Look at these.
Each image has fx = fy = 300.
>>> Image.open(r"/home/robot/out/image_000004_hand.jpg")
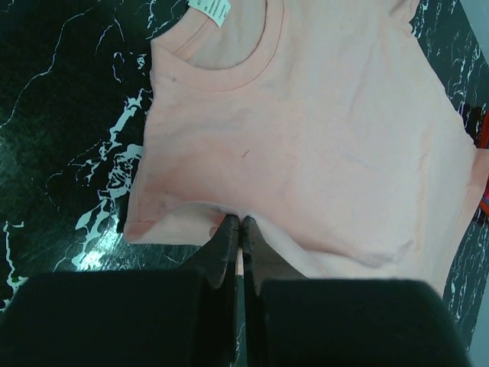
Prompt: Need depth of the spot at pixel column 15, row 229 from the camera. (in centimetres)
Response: 20.3 centimeters.

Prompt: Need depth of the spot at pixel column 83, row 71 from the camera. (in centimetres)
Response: 21.9 centimeters.

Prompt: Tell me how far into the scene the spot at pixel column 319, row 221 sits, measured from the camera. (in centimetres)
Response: 37.2 centimeters.

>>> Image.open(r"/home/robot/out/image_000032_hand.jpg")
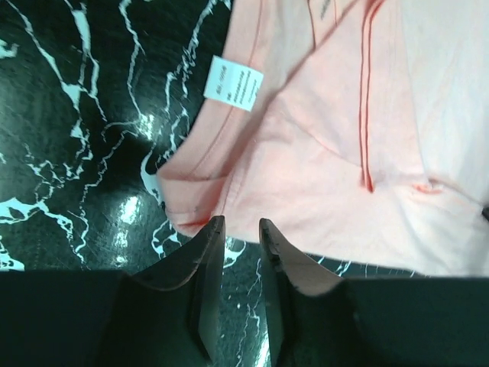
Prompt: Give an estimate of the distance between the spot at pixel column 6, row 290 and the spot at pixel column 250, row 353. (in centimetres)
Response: 28.7 centimeters.

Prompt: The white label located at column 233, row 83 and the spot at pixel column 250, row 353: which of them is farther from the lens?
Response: The spot at pixel column 250, row 353.

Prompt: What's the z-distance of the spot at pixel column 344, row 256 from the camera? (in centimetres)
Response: 30.0 centimeters.

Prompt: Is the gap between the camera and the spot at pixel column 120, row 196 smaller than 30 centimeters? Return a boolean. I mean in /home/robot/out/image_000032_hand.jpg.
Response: True

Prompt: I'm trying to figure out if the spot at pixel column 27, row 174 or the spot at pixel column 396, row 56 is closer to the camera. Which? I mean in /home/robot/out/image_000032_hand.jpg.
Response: The spot at pixel column 27, row 174.

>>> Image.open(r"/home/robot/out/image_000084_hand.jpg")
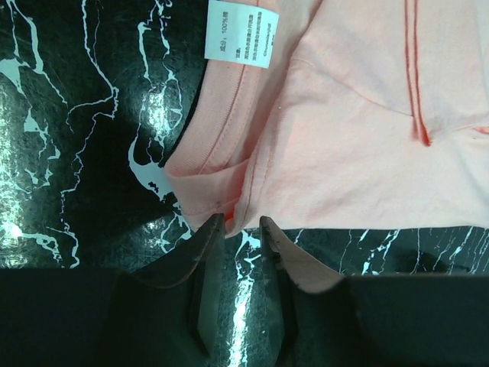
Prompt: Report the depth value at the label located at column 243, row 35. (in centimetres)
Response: 13.8 centimeters.

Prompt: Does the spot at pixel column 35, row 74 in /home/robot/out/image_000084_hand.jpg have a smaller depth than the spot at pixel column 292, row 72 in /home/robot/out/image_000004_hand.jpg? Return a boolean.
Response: True

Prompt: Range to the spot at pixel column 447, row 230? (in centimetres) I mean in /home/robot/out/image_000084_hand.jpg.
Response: 31.3 centimeters.

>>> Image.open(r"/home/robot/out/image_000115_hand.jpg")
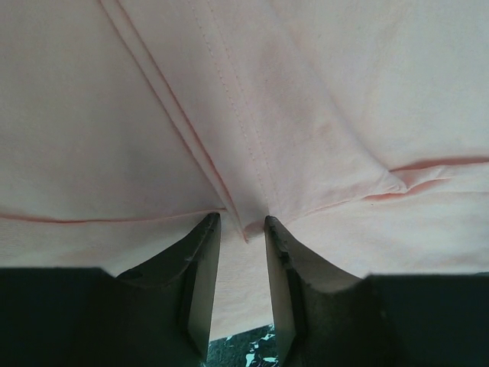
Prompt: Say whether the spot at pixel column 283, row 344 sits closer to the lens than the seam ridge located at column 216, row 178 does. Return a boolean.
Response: True

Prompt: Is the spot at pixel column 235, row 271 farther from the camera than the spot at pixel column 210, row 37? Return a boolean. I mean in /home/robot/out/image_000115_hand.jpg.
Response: True

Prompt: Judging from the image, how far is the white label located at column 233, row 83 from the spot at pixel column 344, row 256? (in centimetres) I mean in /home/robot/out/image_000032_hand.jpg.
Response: 20.6 centimeters.

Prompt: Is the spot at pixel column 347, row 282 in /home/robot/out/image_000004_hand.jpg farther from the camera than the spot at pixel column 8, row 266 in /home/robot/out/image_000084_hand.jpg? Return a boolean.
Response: False

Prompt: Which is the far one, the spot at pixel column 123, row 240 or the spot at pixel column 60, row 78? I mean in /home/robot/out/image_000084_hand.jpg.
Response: The spot at pixel column 123, row 240.

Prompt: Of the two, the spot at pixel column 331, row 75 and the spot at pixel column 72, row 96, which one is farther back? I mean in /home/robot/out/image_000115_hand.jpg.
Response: The spot at pixel column 331, row 75.

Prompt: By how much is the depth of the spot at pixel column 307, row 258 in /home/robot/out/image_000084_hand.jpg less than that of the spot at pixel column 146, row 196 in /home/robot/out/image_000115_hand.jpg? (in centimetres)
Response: 4.0 centimeters.

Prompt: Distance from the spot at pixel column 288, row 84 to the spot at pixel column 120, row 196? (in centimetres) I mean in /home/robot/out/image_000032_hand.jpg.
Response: 13.4 centimeters.

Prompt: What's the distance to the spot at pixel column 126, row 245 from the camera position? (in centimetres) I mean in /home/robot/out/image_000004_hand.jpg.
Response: 24.5 centimeters.

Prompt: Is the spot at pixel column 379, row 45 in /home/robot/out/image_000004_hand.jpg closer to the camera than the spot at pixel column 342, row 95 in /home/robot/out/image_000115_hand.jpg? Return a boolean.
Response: False

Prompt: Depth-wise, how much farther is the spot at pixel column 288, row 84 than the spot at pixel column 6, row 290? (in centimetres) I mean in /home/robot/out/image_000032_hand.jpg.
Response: 17.5 centimeters.

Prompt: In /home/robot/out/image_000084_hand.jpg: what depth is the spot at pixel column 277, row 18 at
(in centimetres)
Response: 14.2 centimeters.

